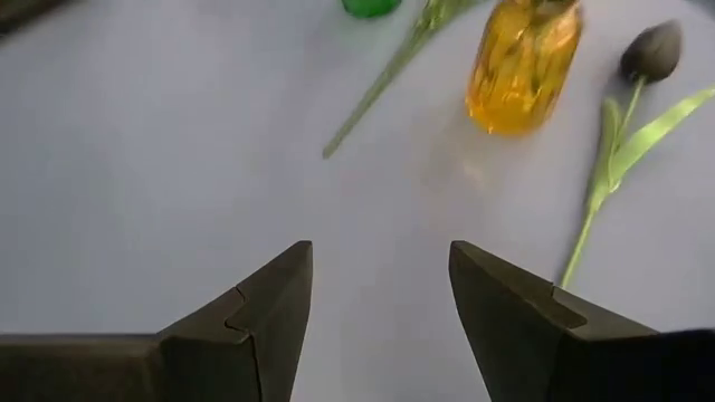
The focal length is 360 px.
<question>Which side of the yellow vase, right or left from the camera's view, is farther from the dark purple bud for a hand to reach in?</question>
<answer>Left.</answer>
<question>Which side of the dark purple bud would you tap to send it away from the middle of the picture, right or left?</question>
<answer>Left.</answer>
